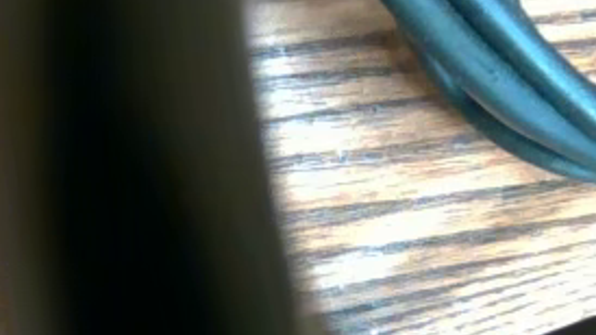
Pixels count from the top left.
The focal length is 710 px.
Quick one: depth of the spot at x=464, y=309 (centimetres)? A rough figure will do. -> 10 cm
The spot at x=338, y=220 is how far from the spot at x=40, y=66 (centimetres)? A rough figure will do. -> 4 cm
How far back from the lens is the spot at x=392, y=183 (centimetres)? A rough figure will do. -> 9 cm
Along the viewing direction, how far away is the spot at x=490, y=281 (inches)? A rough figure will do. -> 4 in
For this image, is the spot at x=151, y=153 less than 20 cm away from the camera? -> yes
